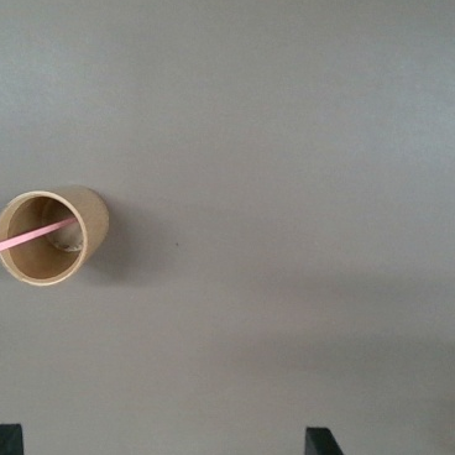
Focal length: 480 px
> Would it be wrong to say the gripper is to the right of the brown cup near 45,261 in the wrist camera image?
no
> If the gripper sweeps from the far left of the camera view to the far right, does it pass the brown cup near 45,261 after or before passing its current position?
before
